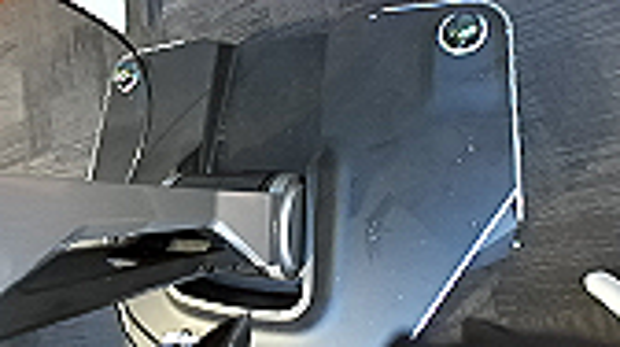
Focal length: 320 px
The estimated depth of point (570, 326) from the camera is 0.559 m.
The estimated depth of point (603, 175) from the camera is 0.567 m.
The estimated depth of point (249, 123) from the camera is 0.515 m.
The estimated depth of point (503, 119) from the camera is 0.372 m.
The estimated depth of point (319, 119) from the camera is 0.478 m.
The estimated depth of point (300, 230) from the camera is 0.381 m.
